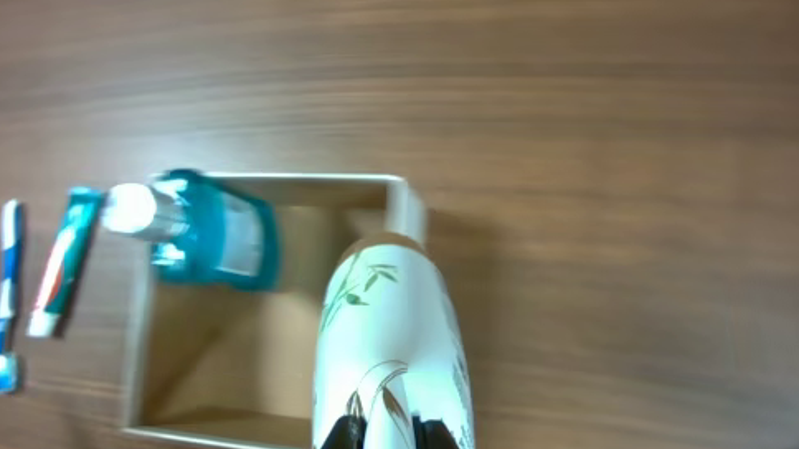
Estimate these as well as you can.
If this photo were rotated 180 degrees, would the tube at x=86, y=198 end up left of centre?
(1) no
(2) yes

1

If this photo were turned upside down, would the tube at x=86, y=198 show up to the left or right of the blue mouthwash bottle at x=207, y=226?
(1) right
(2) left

1

